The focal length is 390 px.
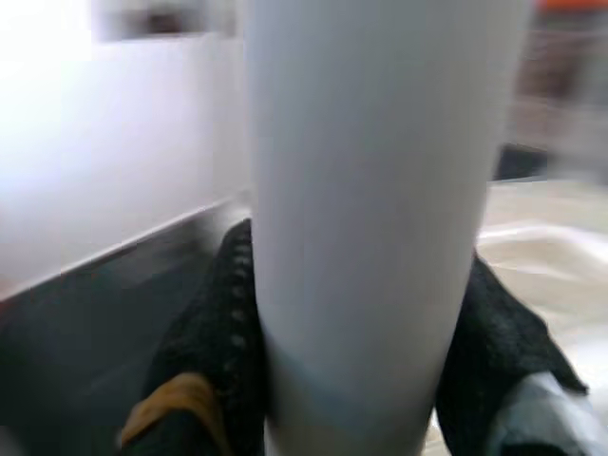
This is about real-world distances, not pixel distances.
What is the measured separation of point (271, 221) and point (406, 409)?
0.118 ft

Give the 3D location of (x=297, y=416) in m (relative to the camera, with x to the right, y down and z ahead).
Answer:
(-0.002, 0.031, 0.062)

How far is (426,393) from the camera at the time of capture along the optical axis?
6.1cm

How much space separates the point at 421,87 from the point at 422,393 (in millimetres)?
45

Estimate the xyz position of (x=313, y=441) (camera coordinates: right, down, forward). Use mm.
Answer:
(1, 35, 62)

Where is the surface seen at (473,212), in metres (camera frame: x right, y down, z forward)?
(0.025, -0.002, 0.060)

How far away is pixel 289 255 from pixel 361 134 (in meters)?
0.019

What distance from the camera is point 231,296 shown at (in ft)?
0.200

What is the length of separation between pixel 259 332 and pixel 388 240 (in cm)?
2.5

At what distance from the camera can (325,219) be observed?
0.177 ft

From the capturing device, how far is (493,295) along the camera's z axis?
62mm

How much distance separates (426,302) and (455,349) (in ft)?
0.045

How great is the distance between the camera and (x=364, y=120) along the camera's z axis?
0.052m

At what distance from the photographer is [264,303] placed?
2.28 inches

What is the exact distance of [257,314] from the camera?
6.1cm

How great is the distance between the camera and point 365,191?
0.179 ft

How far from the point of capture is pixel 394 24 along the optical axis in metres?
0.047
